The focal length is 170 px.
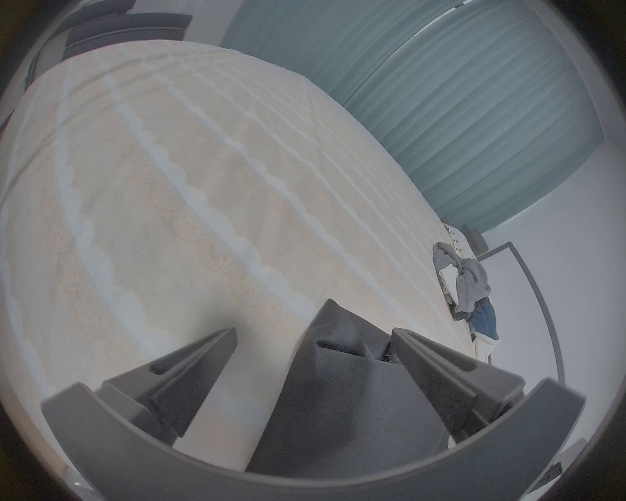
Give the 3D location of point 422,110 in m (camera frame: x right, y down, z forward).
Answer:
(0.829, -1.046, 0.886)

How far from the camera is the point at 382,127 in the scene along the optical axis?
109.6 centimetres

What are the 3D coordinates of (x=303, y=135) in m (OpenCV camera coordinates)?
(-0.014, -0.199, 0.257)

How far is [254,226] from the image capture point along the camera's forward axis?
0.125 m

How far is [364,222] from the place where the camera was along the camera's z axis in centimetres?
23.4

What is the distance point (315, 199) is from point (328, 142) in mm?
206

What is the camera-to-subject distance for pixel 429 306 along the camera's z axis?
262 millimetres

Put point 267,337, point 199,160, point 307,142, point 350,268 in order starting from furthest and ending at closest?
point 307,142 → point 350,268 → point 199,160 → point 267,337

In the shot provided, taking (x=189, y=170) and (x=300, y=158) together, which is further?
(x=300, y=158)

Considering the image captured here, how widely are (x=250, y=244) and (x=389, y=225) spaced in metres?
0.262

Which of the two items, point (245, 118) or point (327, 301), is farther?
point (245, 118)

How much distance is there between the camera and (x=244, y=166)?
0.476 ft

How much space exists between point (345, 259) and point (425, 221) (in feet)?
1.920

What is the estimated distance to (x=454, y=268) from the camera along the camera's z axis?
0.366 m

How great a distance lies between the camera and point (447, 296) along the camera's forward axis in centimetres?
35.4

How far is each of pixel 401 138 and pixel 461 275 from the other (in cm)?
123.0

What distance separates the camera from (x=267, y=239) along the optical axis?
0.127m

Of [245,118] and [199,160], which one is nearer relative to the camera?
[199,160]

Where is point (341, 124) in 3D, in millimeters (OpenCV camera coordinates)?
(103, -436, 497)

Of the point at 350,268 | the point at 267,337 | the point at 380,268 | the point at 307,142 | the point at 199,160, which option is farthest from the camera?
the point at 307,142

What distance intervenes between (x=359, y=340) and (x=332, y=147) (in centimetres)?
33.7

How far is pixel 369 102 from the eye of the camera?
1.006 metres

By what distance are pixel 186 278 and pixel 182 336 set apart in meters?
0.032
